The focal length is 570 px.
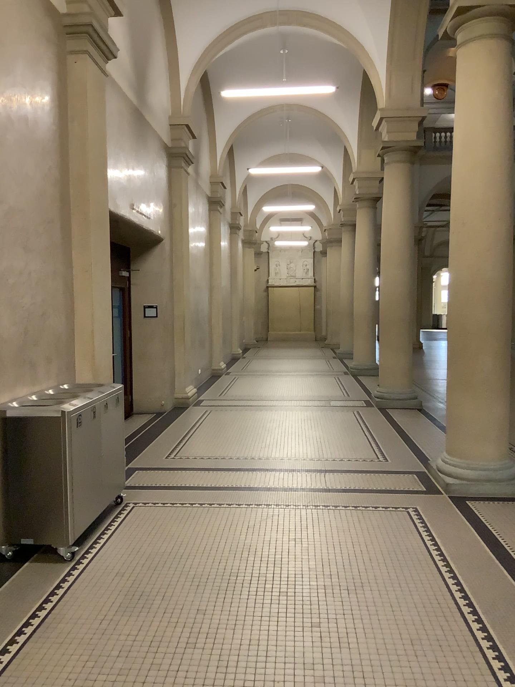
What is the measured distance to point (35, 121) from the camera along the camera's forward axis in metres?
4.27

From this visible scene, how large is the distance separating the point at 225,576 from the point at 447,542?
1.57 metres

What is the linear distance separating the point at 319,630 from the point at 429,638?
0.54 m

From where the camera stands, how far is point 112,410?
432 centimetres

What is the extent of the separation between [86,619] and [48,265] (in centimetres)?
275

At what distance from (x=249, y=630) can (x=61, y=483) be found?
1.54 metres

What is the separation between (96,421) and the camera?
13.5 ft

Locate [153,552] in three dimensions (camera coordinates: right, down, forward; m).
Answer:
(-0.68, 1.43, 3.78)

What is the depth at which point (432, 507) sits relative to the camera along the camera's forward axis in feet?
14.9

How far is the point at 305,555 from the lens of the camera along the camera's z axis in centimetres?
373

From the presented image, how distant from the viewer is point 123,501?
15.4 ft

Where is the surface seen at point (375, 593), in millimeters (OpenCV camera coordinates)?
(675, 1456, 3234)

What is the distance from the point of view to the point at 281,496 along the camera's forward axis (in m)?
4.83

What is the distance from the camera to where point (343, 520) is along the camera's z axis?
169 inches

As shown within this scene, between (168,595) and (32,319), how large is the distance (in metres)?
2.31

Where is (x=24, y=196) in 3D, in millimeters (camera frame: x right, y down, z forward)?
(-1709, -1030, 4199)

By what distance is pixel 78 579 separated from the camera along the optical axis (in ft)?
11.2
